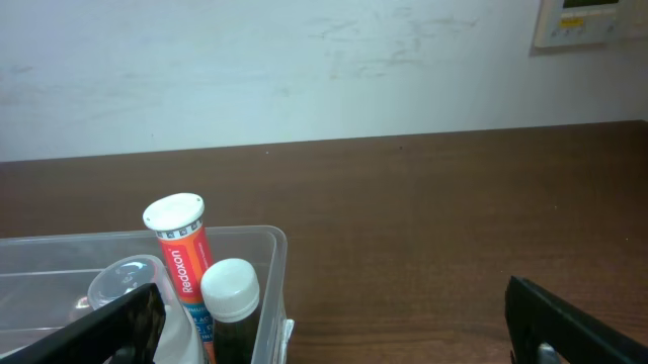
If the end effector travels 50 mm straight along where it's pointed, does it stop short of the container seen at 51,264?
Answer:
Yes
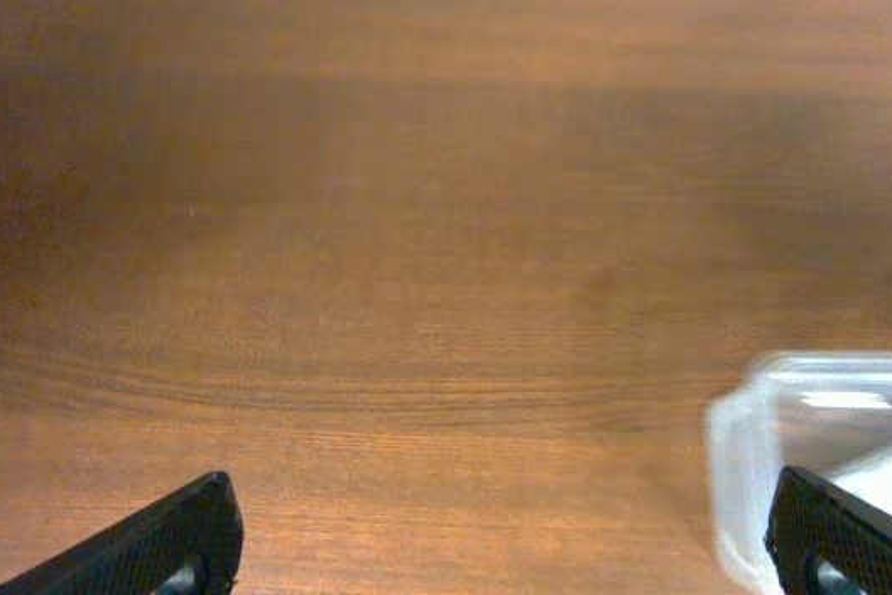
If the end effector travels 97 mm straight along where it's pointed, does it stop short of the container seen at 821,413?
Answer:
Yes
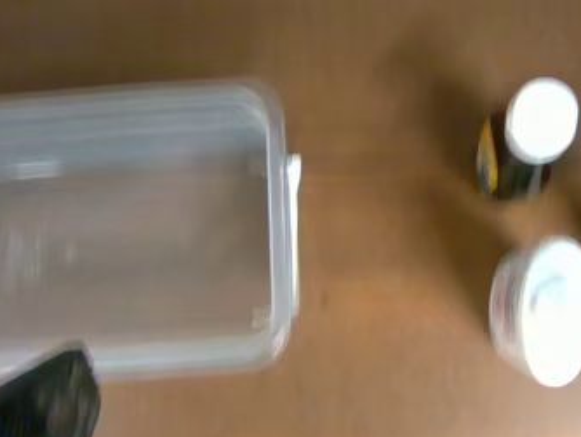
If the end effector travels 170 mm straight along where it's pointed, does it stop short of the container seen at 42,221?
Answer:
Yes
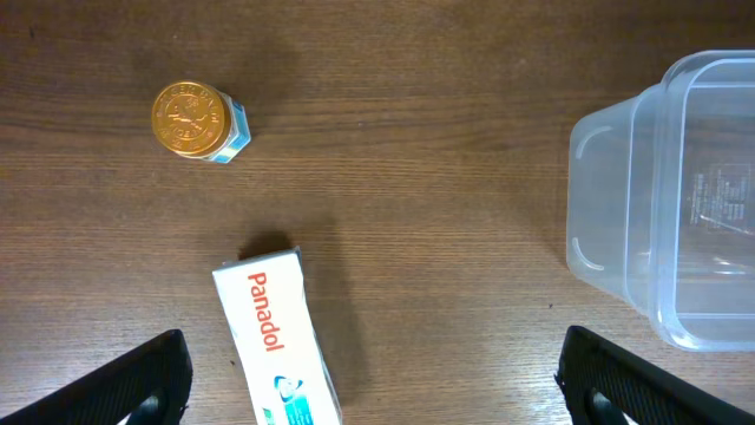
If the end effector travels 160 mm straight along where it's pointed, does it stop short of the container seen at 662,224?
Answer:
No
